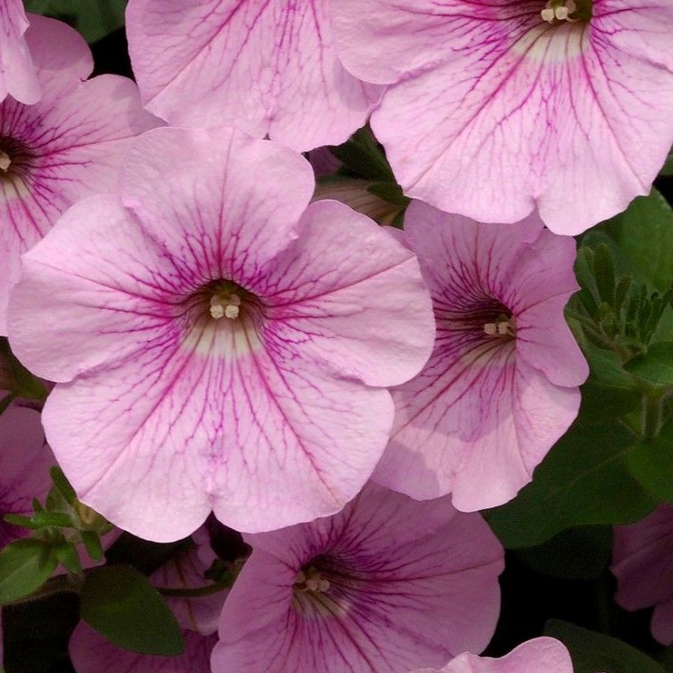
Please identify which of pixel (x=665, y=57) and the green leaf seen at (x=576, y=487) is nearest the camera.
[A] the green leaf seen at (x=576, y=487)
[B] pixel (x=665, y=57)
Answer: B
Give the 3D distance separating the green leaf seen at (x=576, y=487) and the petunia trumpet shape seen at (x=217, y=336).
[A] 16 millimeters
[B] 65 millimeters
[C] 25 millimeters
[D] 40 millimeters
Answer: B
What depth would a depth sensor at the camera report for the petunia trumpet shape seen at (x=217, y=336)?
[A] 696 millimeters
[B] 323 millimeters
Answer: B
